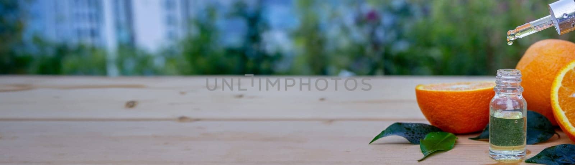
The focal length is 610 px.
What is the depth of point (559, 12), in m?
0.431
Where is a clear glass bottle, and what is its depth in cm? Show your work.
Location: (507, 117)
Endpoints: (506, 159), (509, 69)
Apparent span = √((509 - 506)² + (159 - 69)²) = 90 px
Actual span ≈ 6.8 cm
Depth = focal length × actual span / apparent span = 610 × 6.8 / 90 = 46.1 cm
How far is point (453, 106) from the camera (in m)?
0.514
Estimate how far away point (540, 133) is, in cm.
50.2
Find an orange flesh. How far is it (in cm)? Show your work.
Location: (458, 86)
Endpoints: (419, 88), (494, 85)
Apparent span = √((494 - 419)² + (88 - 85)²) = 75 px
Actual span ≈ 6.7 cm
Depth = focal length × actual span / apparent span = 610 × 6.7 / 75 = 54.5 cm
